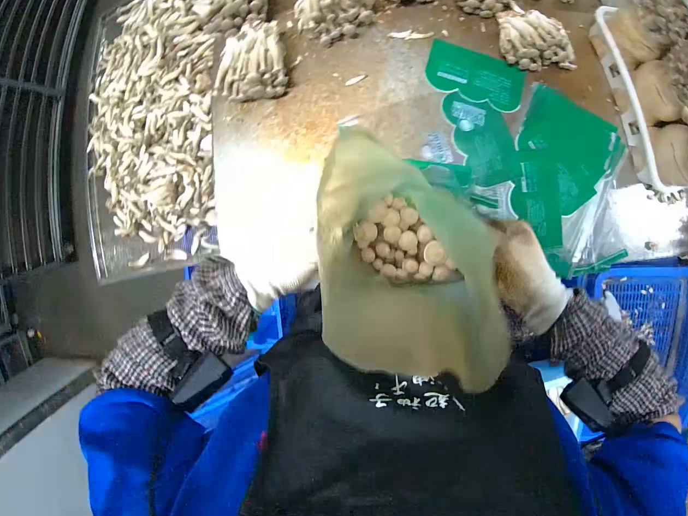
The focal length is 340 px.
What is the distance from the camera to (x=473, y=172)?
1.867ft

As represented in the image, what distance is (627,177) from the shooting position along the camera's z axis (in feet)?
1.73

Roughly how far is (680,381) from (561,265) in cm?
79.9

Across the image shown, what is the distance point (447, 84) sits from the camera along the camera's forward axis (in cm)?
55.7

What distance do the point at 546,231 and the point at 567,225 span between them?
0.173ft

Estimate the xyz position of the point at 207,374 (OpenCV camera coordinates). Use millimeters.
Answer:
(-137, 113, 297)

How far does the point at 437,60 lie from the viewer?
1.810ft

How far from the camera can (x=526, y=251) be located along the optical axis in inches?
12.36

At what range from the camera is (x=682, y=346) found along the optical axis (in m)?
0.64

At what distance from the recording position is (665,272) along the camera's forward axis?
0.68 metres

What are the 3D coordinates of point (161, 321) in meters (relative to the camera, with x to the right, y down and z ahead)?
(-0.194, 0.063, 0.311)

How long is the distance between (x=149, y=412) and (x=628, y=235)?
88.9 cm

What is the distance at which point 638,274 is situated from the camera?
713 mm

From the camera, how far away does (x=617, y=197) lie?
53.5cm

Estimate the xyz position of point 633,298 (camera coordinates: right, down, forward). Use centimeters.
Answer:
(90.0, 11.6, 75.1)
